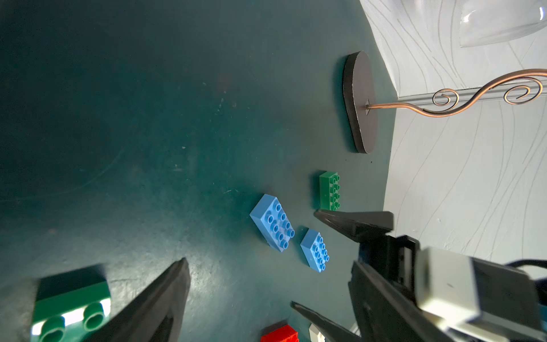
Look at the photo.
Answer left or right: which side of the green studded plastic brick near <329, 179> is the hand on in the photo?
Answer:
left
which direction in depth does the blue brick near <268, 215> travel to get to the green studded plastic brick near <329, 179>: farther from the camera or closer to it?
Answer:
farther
